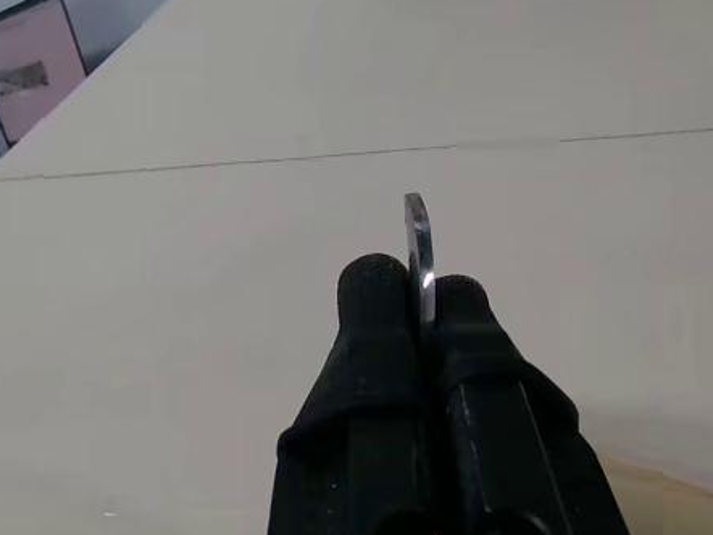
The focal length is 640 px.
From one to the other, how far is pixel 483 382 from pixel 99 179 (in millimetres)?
407

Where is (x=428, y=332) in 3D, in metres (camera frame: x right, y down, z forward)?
(0.009, 0.008, 0.080)

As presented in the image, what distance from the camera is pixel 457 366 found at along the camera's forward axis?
2.78 inches

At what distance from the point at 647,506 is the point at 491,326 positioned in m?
0.07

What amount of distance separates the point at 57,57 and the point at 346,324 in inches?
37.53

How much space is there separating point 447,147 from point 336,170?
5.3 cm

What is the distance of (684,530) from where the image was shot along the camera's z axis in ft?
0.39

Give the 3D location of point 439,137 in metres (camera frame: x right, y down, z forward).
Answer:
(0.034, -0.054, 0.264)

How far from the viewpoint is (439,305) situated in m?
0.08

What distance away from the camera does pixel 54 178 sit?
47.4 centimetres

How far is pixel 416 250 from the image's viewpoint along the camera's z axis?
0.08 metres

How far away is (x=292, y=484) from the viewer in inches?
2.48

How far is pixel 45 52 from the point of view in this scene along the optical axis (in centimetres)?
89.0

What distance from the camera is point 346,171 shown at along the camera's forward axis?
28.0 centimetres

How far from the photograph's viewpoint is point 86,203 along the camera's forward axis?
404 mm

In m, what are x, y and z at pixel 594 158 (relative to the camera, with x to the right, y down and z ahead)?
(0.079, -0.036, 0.212)
